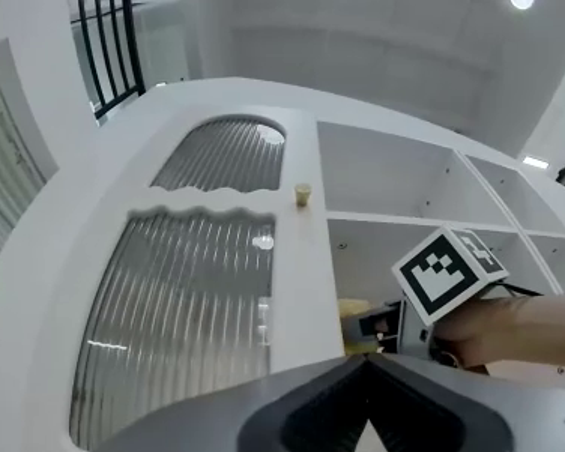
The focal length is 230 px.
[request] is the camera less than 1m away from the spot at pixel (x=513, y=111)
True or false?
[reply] false
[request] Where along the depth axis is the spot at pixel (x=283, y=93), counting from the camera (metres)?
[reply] approx. 1.48m
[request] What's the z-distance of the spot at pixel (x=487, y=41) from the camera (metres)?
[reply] approx. 2.00m
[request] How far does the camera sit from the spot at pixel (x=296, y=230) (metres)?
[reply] approx. 0.25m
